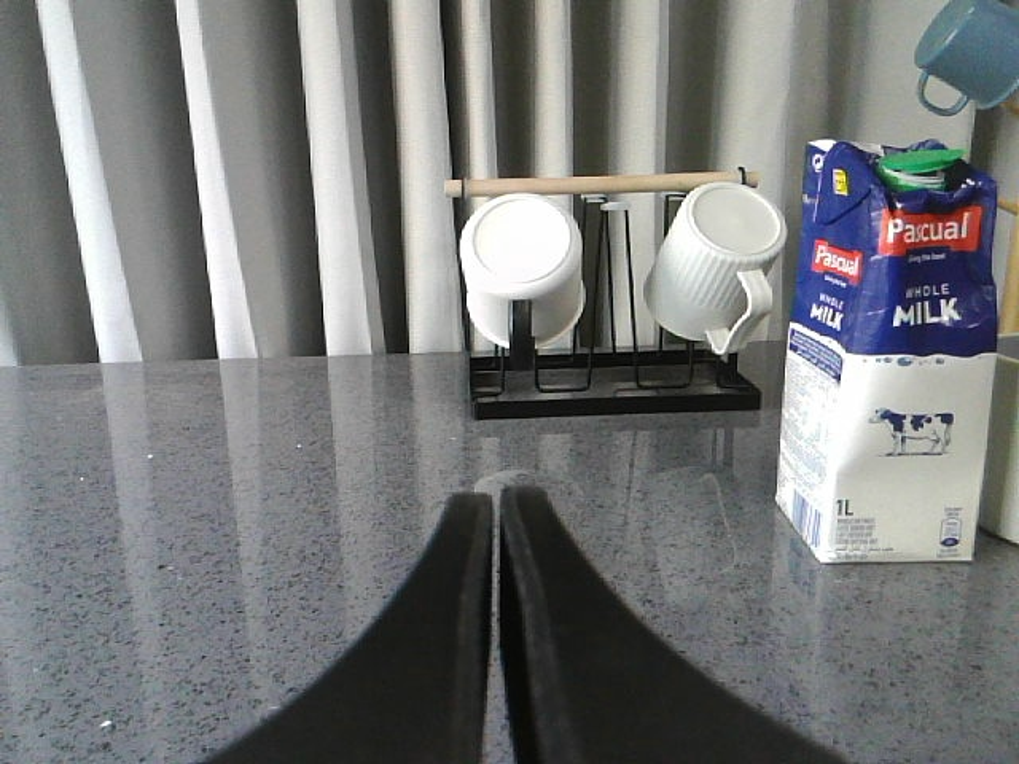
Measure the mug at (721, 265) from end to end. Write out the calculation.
Real span ≈ 11.5 cm
Endpoints: (687, 338), (756, 192)
Apparent span = √((756 − 687)² + (338 − 192)²) = 161 px
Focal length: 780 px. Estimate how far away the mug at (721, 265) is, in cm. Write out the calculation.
Distance = focal length × real span / apparent span = 780 × 11.5 / 161 = 55.7 cm
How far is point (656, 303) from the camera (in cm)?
59.6
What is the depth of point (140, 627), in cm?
34.7
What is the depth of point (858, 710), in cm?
28.7
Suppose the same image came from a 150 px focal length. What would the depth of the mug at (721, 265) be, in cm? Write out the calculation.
Distance = focal length × real span / apparent span = 150 × 11.5 / 161 = 10.7 cm
